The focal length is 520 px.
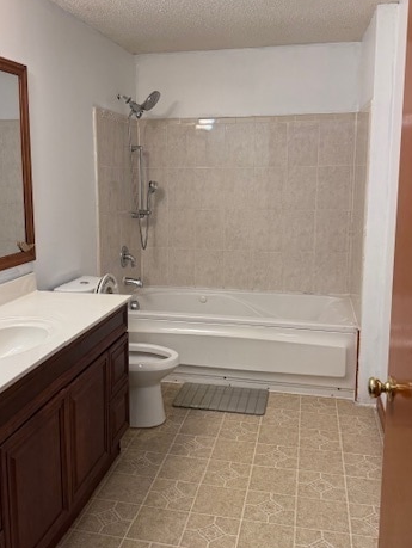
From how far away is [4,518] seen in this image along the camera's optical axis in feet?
5.36

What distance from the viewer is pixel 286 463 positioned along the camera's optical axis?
107 inches

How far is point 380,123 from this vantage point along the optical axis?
120 inches

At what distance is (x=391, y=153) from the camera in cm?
305

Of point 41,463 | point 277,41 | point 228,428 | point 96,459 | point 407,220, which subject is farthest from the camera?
point 277,41

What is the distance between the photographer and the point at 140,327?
3701 millimetres

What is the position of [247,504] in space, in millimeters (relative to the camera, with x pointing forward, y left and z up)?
(2388, -185, -1029)

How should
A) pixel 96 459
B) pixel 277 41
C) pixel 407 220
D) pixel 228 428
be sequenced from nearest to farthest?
pixel 407 220 < pixel 96 459 < pixel 228 428 < pixel 277 41

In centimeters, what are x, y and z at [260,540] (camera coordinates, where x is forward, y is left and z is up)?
(216, -22, -107)

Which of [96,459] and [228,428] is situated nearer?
[96,459]

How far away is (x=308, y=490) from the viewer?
2500 millimetres

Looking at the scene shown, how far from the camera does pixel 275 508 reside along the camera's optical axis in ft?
7.77

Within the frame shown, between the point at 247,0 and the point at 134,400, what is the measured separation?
231 cm

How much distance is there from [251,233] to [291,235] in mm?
323

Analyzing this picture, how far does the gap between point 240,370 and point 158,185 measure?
167 cm

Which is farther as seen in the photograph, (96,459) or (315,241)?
(315,241)

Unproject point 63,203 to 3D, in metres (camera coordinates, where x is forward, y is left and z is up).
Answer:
(2.98, 0.82, 0.41)

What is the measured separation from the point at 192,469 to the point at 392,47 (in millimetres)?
2539

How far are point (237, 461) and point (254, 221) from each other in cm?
205

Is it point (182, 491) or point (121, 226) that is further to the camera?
point (121, 226)

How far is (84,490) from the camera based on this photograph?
2.23 metres

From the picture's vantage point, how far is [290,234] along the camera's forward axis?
4.18m

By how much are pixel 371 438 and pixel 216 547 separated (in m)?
1.24
